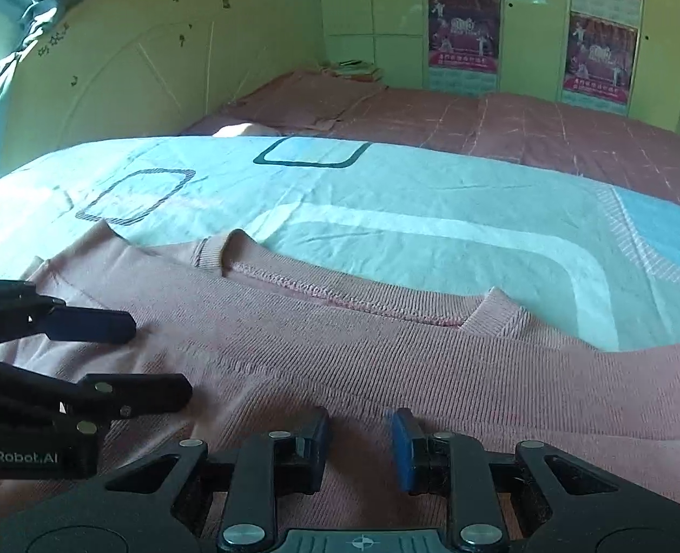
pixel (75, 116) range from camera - 32.8 inches.
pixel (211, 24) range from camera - 47.5 inches.
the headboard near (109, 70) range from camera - 34.9 inches.
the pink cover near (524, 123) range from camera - 45.2 inches.
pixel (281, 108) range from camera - 55.0 inches.
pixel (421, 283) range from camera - 9.3 inches.
